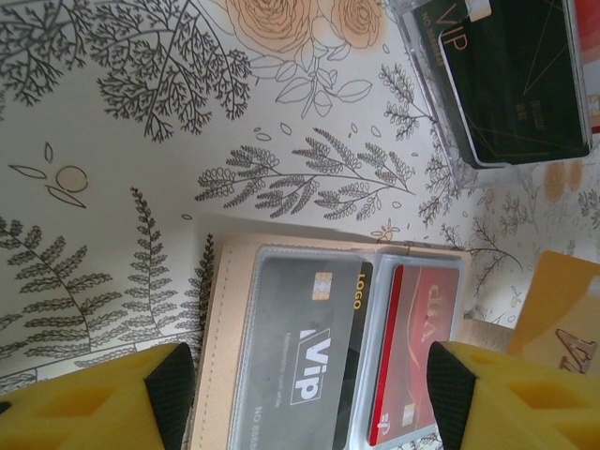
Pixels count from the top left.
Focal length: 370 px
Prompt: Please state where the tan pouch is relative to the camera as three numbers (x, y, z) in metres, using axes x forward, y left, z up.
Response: 0.129, 0.027, -0.033

